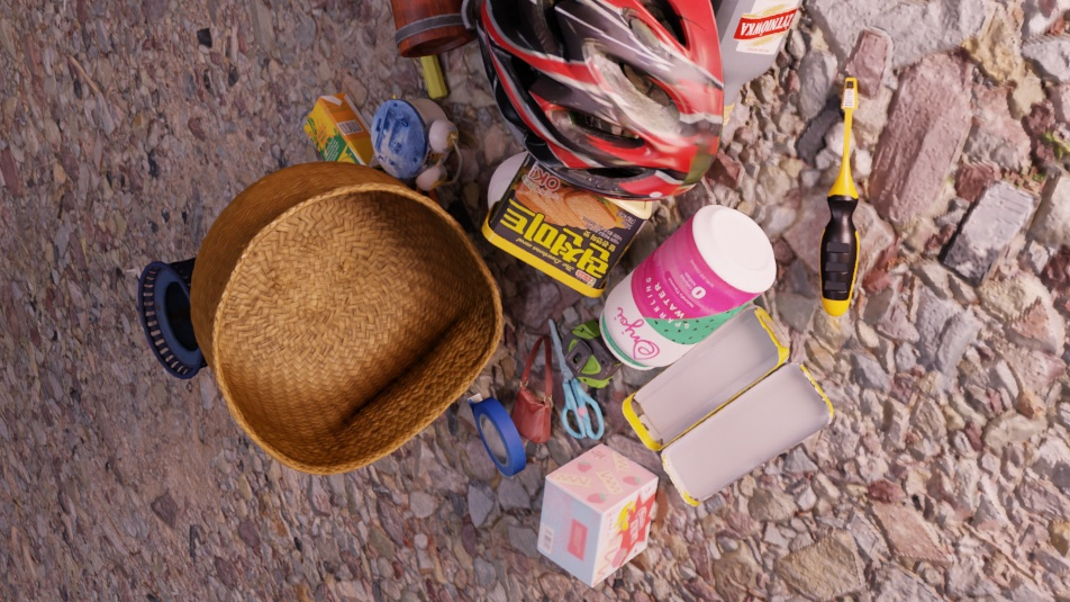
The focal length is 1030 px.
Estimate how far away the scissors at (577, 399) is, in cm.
110.6
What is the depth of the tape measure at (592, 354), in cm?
105.8
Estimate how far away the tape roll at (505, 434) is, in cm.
116.9
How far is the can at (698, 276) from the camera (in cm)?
92.5
